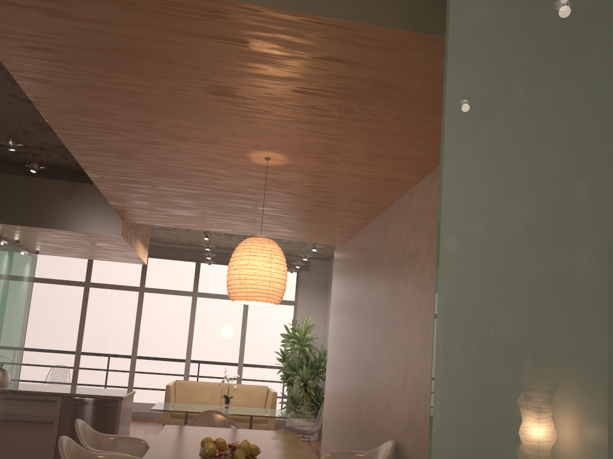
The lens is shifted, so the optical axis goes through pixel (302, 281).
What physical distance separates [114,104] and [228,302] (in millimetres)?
7625

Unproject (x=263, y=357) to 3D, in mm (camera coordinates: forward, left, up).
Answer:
(10501, 787, -1532)

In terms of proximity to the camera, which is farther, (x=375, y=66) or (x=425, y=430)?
(x=425, y=430)

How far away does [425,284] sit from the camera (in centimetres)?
366

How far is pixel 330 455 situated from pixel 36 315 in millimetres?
7828

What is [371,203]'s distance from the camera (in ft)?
15.1

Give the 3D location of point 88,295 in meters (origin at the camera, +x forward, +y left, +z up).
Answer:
(10.13, 4.10, -0.28)

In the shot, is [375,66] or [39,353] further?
[39,353]

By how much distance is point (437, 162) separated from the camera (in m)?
3.57

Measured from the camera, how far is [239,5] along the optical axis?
6.84ft

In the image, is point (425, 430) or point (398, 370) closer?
point (425, 430)

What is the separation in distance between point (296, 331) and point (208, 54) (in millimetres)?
6898

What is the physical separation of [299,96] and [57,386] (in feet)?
14.6

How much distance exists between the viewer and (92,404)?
16.7 ft

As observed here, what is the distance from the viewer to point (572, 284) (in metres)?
0.98

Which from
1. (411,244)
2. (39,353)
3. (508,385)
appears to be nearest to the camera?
(508,385)

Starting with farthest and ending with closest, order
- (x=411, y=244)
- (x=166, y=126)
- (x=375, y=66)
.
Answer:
(x=411, y=244)
(x=166, y=126)
(x=375, y=66)

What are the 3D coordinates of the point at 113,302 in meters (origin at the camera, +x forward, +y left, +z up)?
(10.19, 3.65, -0.41)

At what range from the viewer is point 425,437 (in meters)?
3.40

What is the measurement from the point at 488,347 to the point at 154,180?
3.95 metres

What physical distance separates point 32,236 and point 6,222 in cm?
62

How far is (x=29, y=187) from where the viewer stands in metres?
5.96

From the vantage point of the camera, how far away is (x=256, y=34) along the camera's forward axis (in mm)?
2275
